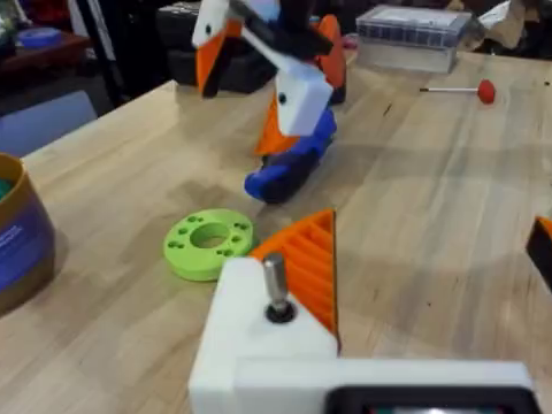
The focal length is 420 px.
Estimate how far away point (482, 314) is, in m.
0.353
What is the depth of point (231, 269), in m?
0.149
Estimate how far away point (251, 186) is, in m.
0.463
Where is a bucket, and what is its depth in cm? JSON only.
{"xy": [10, 229], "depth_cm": 33.6}
